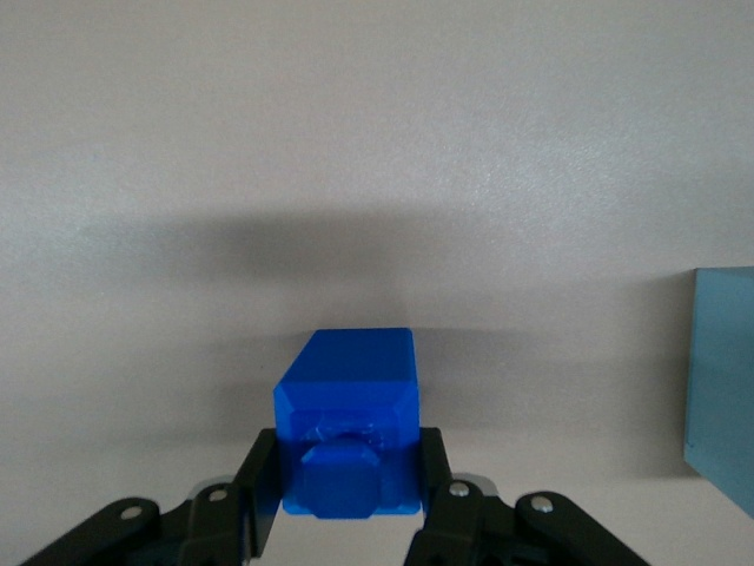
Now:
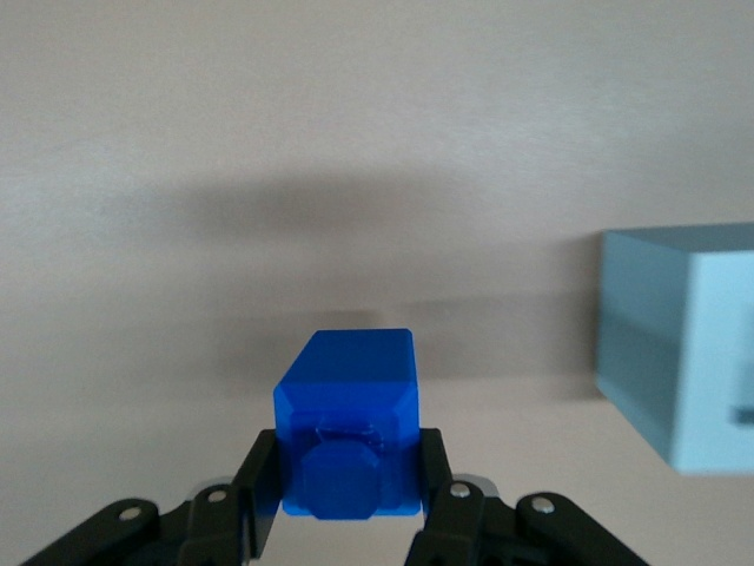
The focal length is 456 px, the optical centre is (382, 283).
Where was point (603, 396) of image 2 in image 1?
[696, 474]
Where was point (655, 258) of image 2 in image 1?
out of view
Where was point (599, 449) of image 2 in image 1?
[687, 540]
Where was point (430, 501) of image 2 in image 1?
on the gripper
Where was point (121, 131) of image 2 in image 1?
[115, 135]
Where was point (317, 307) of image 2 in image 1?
hidden
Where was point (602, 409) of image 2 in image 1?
[692, 489]
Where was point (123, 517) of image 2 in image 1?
on the gripper
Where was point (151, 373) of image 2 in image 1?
[134, 429]
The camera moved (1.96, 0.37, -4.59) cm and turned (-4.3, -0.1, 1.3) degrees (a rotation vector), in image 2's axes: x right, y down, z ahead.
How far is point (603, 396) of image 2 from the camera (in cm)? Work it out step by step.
Match in image 1: (696, 474)
Lens distortion: small
With the camera's turn undone = (696, 474) rotated by (4.3, 0.1, -1.3) degrees = (692, 428)
Disparity in x = 692 - 603 = 89 px
Pixels from centre = 692 - 382 = 310 px
Depth = (focal length * move right - pixels from centre * move ahead) / disparity = (456 * 1.96 - 310 * (-4.59)) / 89 = (893.76 - (-1422.9)) / 89 = 2316.66 / 89 = 26.0 cm
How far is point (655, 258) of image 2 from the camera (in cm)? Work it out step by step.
Match in image 1: out of view, so can't triangulate
Depth by eye ≈ 19.1 cm
